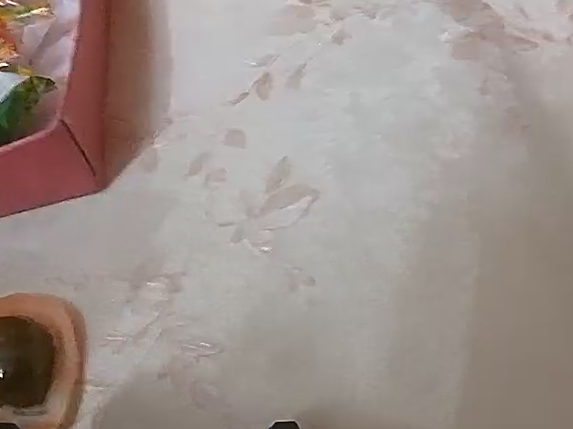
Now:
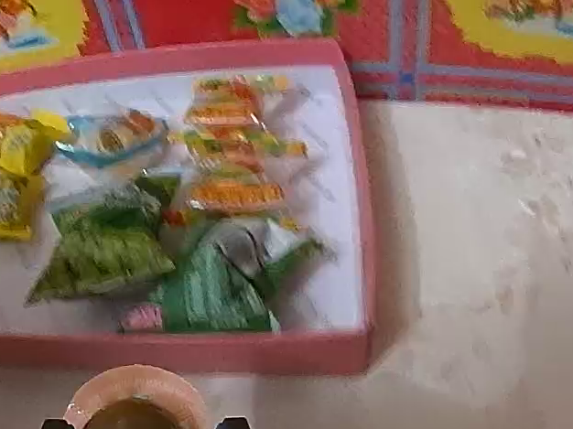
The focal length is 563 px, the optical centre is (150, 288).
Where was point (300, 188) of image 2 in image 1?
[58, 47]
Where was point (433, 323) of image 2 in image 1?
[182, 125]
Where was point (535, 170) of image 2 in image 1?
out of view
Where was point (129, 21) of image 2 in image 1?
out of view
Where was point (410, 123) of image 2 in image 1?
out of view
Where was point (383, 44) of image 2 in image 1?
out of view
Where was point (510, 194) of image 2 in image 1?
out of view
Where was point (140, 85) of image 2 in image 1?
out of view
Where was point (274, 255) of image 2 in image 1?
out of view
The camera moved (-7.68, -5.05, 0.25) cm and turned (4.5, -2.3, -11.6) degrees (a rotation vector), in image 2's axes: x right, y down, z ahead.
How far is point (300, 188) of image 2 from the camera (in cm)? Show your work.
Match in image 1: (58, 47)
Lens distortion: too large to triangulate
Depth by eye ≈ 23.9 cm
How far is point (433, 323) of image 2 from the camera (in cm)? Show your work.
Match in image 1: (182, 125)
Lens distortion: too large to triangulate
Depth by eye ≈ 18.9 cm
